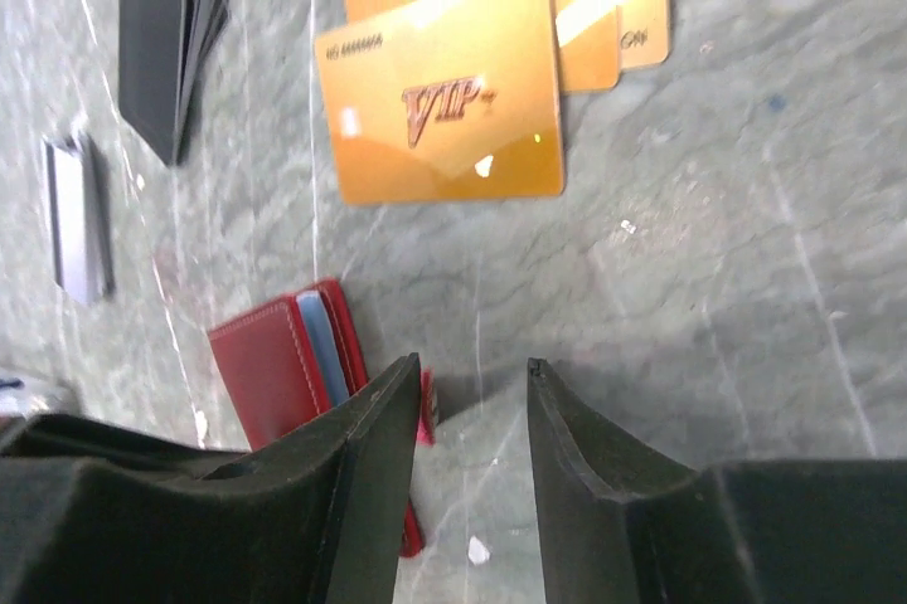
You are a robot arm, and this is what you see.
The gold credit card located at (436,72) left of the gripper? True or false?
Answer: True.
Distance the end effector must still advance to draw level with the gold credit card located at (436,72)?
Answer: ~6.4 cm.
